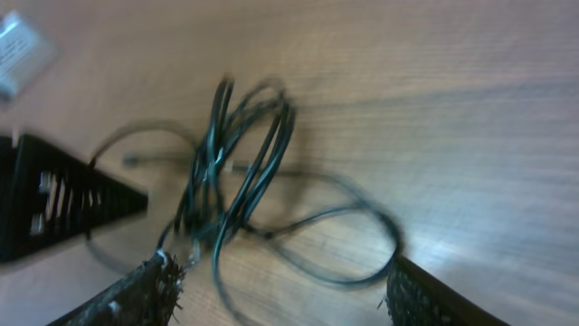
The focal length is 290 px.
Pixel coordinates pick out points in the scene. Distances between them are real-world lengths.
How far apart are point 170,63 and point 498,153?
14.76 inches

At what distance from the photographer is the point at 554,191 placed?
0.555ft

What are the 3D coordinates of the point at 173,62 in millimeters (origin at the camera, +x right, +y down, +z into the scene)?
(-150, -132, 387)

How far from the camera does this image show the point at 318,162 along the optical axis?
242 mm

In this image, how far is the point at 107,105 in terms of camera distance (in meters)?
0.422

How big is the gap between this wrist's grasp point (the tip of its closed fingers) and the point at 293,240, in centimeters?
13.6

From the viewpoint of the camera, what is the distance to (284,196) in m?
0.245

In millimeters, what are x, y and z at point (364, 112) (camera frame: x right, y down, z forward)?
(63, -40, 240)

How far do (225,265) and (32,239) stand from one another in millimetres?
135

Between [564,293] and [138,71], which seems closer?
[564,293]

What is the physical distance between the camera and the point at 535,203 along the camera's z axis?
17.1 cm

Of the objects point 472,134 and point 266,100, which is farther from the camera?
point 266,100

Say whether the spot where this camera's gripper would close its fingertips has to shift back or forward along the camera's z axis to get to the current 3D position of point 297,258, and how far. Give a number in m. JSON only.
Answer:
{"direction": "forward", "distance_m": 0.127}

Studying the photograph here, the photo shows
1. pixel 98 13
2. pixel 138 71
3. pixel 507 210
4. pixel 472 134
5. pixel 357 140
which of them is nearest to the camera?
pixel 507 210

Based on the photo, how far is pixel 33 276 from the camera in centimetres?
35.8

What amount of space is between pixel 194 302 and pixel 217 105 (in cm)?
18.1

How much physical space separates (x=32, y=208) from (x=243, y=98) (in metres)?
0.201

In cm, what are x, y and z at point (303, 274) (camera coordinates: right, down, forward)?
(1.2, 8.3, 21.6)

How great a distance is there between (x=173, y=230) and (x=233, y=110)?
133mm

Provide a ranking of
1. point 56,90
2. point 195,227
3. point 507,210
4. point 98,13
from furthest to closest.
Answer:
point 98,13 > point 56,90 > point 195,227 > point 507,210

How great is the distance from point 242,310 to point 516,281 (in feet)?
0.595

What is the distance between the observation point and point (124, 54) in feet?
1.486

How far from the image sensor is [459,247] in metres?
0.180

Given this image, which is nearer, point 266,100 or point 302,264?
point 302,264

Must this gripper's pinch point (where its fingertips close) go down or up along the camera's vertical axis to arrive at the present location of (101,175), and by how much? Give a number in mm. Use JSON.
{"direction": "up", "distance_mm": 26}

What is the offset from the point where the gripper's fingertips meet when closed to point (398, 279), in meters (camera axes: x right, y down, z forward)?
(0.033, -0.001, -0.010)

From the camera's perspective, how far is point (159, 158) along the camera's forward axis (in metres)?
0.331
